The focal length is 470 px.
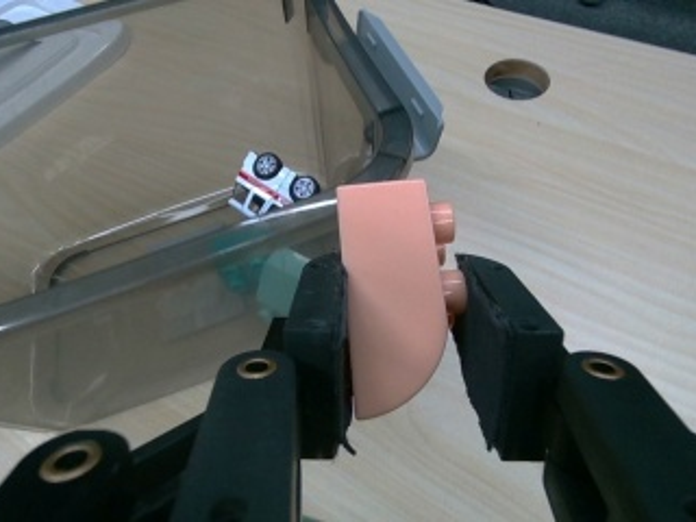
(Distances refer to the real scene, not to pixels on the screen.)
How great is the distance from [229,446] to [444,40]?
0.412m

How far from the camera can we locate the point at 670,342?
24.4 cm

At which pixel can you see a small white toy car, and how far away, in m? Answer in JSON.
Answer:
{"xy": [270, 183], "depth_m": 0.270}

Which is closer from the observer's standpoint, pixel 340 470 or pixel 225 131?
pixel 340 470

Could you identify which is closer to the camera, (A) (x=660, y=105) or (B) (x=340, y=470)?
(B) (x=340, y=470)

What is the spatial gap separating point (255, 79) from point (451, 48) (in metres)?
0.195

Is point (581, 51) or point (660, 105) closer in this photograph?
point (660, 105)

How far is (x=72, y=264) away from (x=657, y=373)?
0.349 meters

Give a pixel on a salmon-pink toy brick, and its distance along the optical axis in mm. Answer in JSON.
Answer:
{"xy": [394, 292], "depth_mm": 91}

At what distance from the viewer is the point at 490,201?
0.304m

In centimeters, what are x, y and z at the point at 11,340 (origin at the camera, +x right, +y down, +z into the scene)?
(-9.9, 2.3, 14.1)

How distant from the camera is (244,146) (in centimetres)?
31.3

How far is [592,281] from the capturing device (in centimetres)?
26.7

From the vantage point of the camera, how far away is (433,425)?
23.5 centimetres

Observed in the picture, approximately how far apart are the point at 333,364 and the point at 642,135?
340 mm

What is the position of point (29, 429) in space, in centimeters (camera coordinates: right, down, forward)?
(-15.3, 8.1, 23.1)

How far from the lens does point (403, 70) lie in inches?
8.09

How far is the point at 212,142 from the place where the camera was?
0.994 feet

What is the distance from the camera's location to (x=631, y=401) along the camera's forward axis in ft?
0.198
